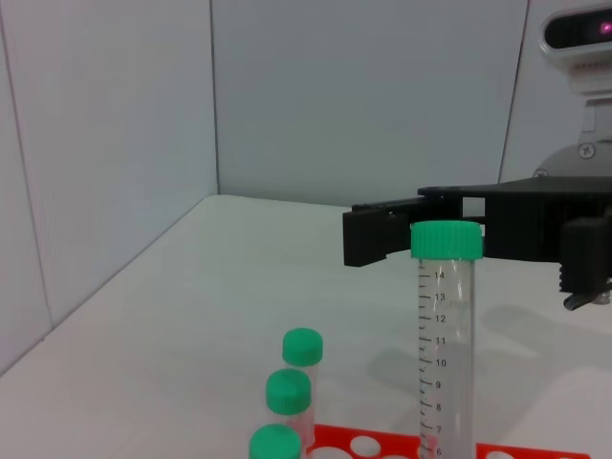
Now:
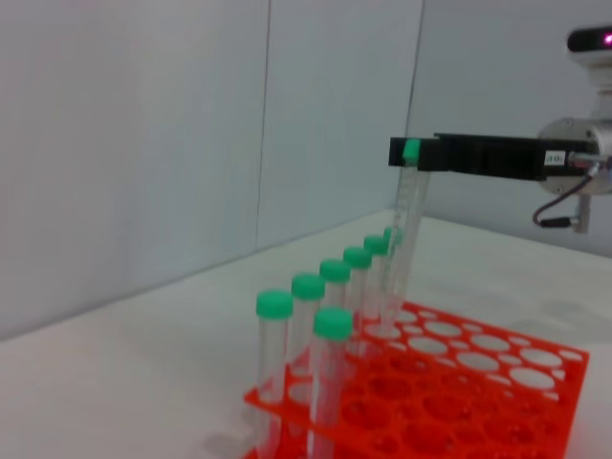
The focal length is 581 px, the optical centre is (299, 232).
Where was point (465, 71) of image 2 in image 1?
[275, 12]
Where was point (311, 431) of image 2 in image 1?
out of view
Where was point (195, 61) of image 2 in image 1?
out of view
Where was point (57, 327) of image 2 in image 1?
out of view
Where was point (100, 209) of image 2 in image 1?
out of view
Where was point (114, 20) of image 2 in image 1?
out of view
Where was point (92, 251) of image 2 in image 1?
out of view
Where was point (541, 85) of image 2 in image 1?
[370, 26]
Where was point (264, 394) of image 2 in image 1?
out of view
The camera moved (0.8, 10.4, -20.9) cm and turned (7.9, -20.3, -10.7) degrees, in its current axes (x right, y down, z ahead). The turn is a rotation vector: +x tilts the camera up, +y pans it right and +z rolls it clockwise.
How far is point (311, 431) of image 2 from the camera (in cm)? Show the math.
Match in image 1: out of view, so can't triangulate
Depth by eye ≈ 32.4 cm
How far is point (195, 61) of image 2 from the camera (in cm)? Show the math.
Match in image 1: out of view, so can't triangulate
Depth by eye ≈ 57.5 cm
